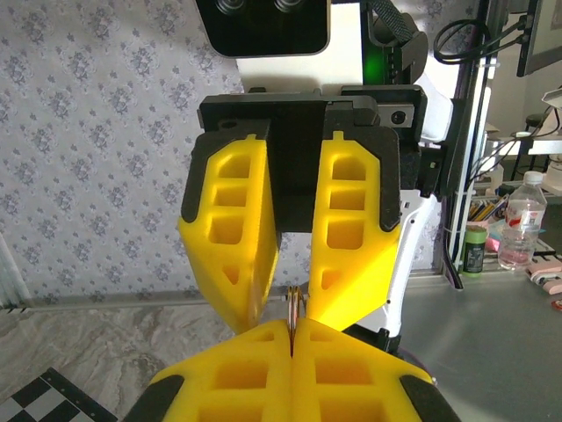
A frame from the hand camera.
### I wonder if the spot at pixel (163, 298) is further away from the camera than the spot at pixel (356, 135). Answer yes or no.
Yes

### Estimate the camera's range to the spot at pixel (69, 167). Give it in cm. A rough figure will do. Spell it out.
Seventy centimetres

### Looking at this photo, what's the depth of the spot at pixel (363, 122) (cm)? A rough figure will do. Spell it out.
Twelve centimetres

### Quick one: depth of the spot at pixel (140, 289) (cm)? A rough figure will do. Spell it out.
Eighty-four centimetres

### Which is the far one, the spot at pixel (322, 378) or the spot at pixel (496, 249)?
The spot at pixel (496, 249)

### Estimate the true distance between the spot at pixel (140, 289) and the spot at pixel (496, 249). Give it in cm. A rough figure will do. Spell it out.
Eighty-seven centimetres

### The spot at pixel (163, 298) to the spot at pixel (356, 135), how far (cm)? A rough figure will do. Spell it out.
Eighty-three centimetres

